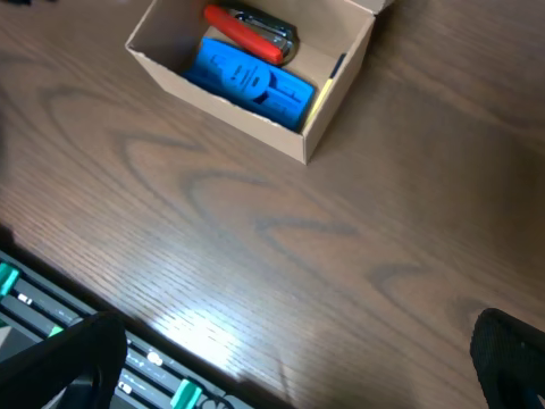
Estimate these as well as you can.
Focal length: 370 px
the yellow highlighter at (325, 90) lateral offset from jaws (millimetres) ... 24 to the right
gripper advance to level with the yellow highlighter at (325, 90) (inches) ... 10.3
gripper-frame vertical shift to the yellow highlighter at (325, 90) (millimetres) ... 27 up
